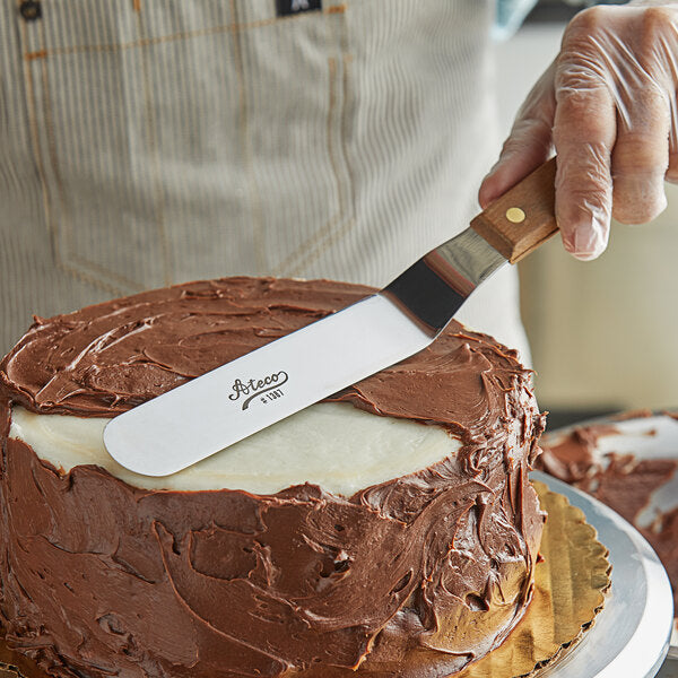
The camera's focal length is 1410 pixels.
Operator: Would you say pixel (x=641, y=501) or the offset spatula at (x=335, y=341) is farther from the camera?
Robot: Pixel (x=641, y=501).
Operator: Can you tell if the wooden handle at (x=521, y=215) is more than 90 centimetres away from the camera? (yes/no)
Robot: No.
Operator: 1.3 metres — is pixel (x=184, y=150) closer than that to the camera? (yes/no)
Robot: Yes.
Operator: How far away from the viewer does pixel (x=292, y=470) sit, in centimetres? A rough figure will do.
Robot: About 57 centimetres.
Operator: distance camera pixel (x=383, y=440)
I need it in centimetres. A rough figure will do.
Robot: About 59 centimetres.
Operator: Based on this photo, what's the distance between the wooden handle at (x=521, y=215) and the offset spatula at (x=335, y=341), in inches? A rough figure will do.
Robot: About 5 inches.
